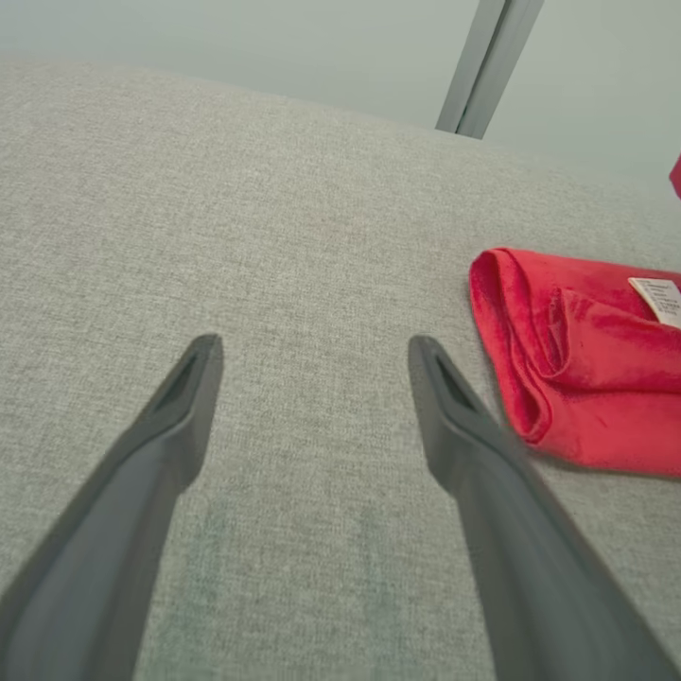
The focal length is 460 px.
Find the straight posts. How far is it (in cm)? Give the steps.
Location: (481, 68)
Opposite edges: (462, 52), (510, 73)
Apparent span = √((510 - 462)² + (73 - 52)²) = 52 px
Physical span ≈ 7.4 cm
Depth = focal length × physical span / apparent span = 460 × 7.4 / 52 = 65.5 cm
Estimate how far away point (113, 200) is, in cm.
23.0
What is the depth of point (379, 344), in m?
0.19
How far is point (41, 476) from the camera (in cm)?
13.9
